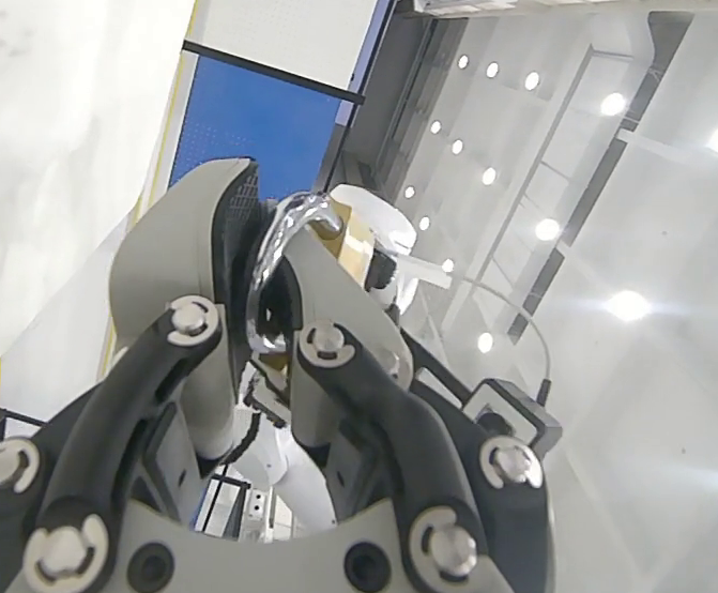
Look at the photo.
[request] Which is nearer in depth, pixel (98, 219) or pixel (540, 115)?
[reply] pixel (98, 219)
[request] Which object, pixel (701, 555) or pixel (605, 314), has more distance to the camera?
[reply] pixel (605, 314)
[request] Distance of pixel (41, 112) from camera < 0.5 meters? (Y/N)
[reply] Y.
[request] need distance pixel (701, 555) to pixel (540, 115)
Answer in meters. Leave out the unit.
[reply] 6.72
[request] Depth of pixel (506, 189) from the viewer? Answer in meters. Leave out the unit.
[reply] 9.61
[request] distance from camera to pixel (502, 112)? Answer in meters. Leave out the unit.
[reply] 9.84
